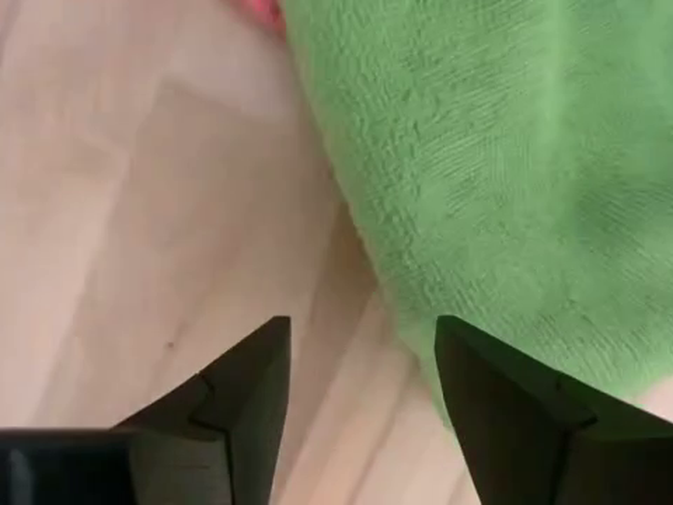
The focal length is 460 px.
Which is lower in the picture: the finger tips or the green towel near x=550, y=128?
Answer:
the finger tips
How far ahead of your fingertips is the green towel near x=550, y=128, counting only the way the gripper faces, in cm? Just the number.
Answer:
6.0
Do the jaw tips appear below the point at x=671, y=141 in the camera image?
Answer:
yes
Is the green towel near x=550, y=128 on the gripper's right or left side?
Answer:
right
